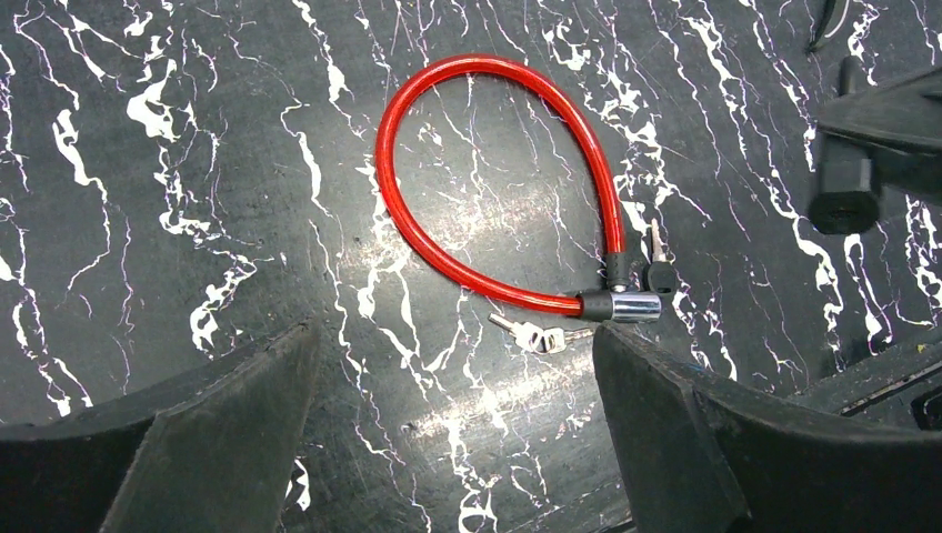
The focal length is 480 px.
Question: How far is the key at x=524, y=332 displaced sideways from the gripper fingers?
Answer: right 4.8 cm

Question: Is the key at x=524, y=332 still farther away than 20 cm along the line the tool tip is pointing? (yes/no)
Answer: no

